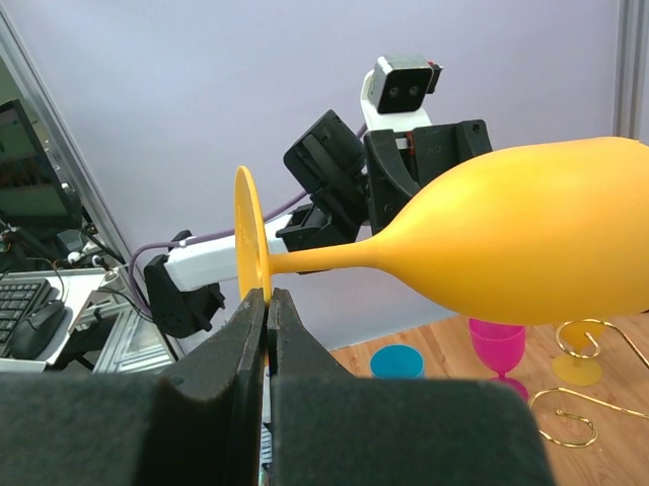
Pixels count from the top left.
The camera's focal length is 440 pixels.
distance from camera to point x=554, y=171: 17.5 cm
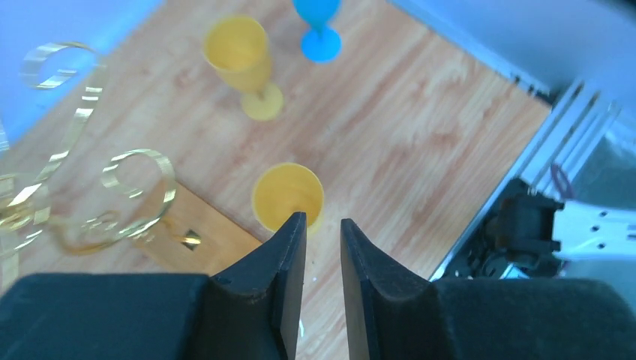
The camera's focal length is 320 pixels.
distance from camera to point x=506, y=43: 59.9 cm
